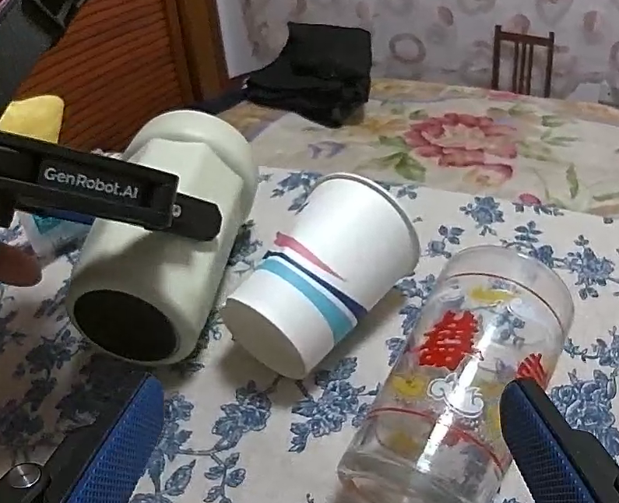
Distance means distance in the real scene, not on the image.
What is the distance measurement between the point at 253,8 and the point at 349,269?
2.163 meters

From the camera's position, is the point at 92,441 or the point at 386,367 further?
the point at 386,367

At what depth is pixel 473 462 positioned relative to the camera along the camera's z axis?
0.424 feet

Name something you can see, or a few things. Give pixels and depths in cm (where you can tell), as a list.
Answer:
- white paper cup (322,277): 20.1 cm
- clear printed glass (462,386)

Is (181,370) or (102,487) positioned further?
(181,370)

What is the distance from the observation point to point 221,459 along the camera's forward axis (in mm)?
189

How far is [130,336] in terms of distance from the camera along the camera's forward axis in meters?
0.217

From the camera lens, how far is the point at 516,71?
5.612 ft

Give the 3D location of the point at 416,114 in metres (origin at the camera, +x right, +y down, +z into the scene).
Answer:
(0.264, -0.340, 1.133)

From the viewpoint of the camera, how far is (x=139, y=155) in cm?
25.4

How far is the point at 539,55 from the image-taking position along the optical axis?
1631 mm

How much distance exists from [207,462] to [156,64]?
1177 millimetres

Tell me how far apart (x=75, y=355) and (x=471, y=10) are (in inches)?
74.75

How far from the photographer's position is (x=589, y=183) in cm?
80.8

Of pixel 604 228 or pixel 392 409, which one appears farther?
pixel 604 228

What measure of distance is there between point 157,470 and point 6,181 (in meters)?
0.133

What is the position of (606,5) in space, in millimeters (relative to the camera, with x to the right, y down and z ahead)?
(1115, -937, 1388)

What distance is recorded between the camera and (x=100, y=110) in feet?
3.325
